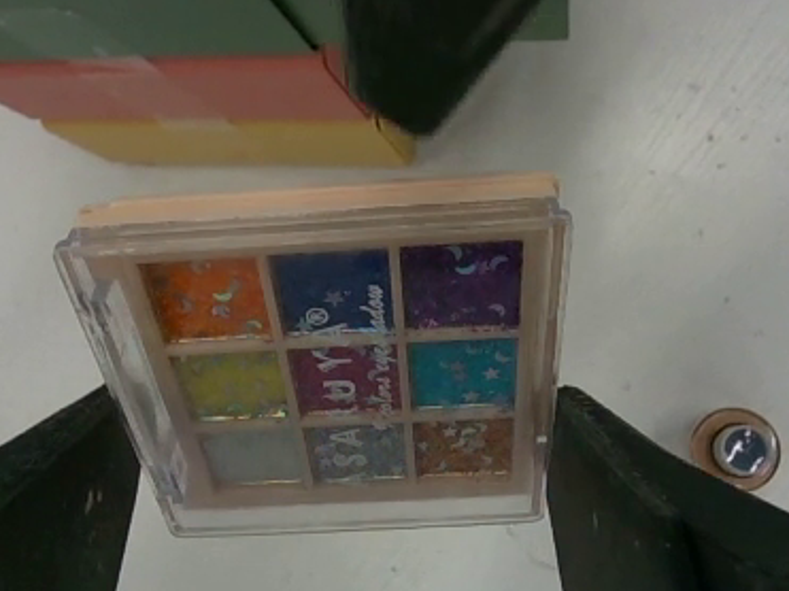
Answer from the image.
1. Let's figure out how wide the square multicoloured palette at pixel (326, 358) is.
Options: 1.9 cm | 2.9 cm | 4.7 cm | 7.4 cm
7.4 cm
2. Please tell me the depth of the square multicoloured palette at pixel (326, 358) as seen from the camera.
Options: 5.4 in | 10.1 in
5.4 in
